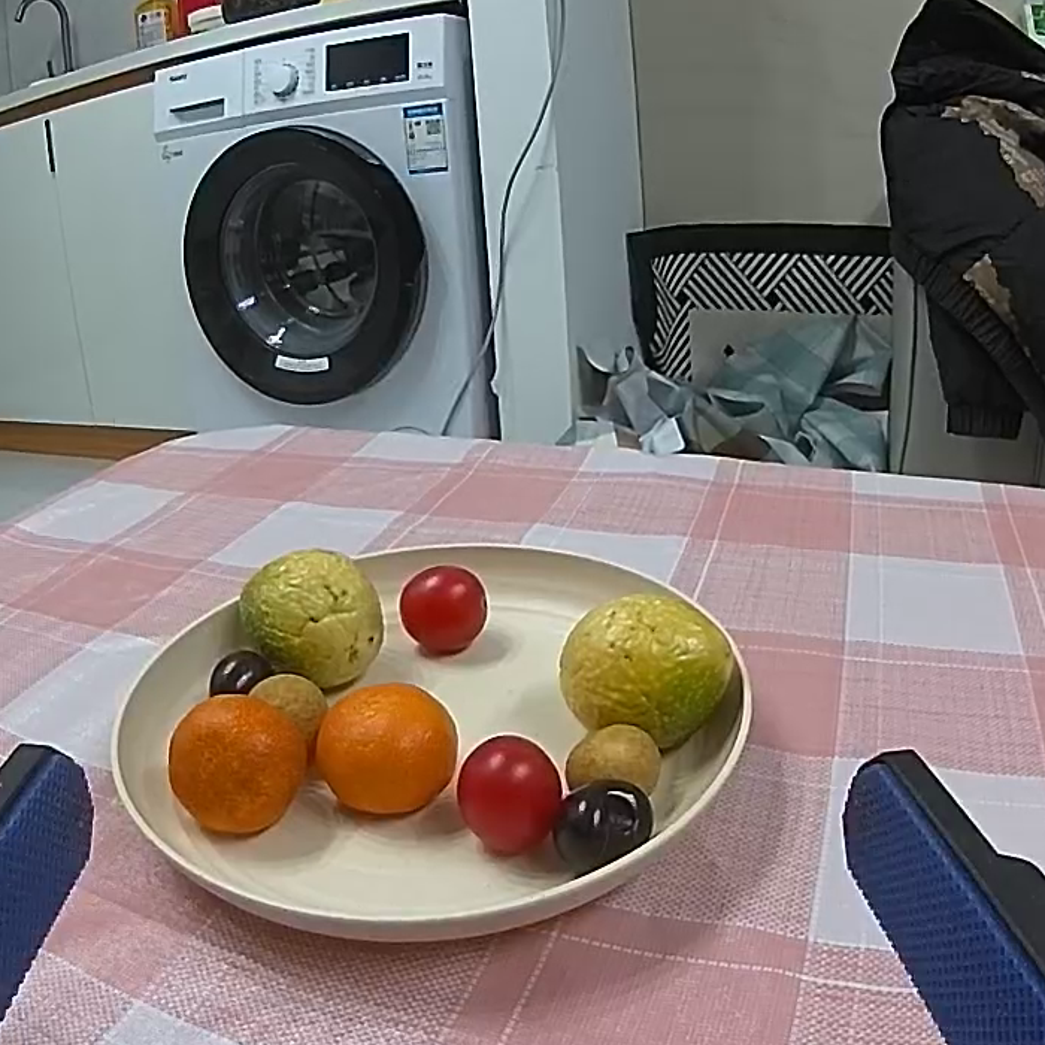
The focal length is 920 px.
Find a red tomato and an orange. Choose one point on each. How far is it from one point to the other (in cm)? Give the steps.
Red tomato: pixel (512, 791), depth ≈ 23.7 cm
Orange: pixel (388, 744), depth ≈ 25.8 cm
Offset across the image ≈ 3.6 cm
Depth offset = 25.8 − 23.7 = 2.1 cm
Straight-line distance = √(offset across the image² + depth offset²) = √(3.6² + 2.1²) = 4.2 cm
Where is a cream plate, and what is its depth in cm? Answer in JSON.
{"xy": [412, 880], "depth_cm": 24.2}
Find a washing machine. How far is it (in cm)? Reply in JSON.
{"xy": [314, 158], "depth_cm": 151.0}
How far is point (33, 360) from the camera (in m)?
2.301
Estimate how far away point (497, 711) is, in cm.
31.6
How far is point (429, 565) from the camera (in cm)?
38.5
